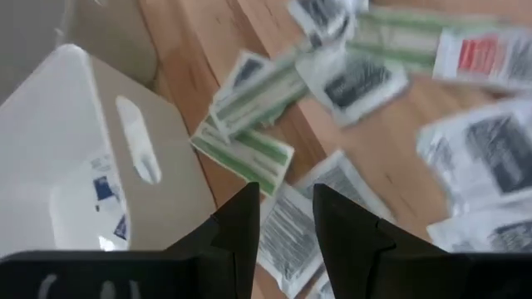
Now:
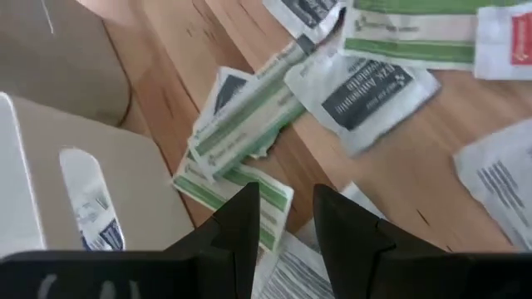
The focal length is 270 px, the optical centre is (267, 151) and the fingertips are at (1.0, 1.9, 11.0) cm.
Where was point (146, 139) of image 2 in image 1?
[169, 104]
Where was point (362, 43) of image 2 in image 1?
[359, 45]
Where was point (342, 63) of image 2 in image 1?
[342, 58]
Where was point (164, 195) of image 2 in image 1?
[181, 152]
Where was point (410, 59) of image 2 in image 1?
[391, 60]
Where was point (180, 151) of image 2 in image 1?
[200, 116]
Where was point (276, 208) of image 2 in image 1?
[277, 163]
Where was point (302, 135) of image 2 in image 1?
[304, 111]
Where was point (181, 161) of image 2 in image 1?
[200, 124]
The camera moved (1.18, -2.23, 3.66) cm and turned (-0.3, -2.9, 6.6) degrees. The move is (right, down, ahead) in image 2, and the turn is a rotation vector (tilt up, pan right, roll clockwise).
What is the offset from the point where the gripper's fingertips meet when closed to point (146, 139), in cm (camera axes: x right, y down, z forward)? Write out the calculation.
Same point in image 1: (169, 104)
Lens distortion: small
Corrected for the turn = (169, 104) rotated by (0.3, 2.9, -6.6) degrees = (179, 114)
Disparity in x = 179 - 146 = 33 px
Pixels from centre = 179 - 267 = -88 px
Depth = (focal length * move right - pixels from centre * move ahead) / disparity = (270 * 1.18 - (-88) * 3.66) / 33 = (318.6 - (-322.08)) / 33 = 640.68 / 33 = 19.4 cm
Right of the camera = (x - centre x) * depth / focal length = (146 - 267) * 19.4 / 270 = -8.7 cm
Down from the camera = (y - centre y) * depth / focal length = (139 - 151) * 19.4 / 270 = -0.9 cm
Offset = (right, down, depth) - fingertips = (-8.7, -0.9, 19.4) - (1.0, 1.9, 11.0) = (-9.7, -2.8, 8.4) cm
Is that point where the fingertips would close? no
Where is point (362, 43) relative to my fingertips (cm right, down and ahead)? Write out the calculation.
Same point in image 1: (359, 45)
Lens distortion: small, but there's too little parallax to triangulate reliably
Depth by eye: about 12.5 cm
Right of the camera = (x - centre x) * depth / focal length = (362 - 267) * 12.5 / 270 = 4.4 cm
Down from the camera = (y - centre y) * depth / focal length = (43 - 151) * 12.5 / 270 = -5.0 cm
Offset = (right, down, depth) - fingertips = (4.4, -5.0, 12.5) - (1.0, 1.9, 11.0) = (3.4, -6.9, 1.5) cm
Is that point where the fingertips would close? no
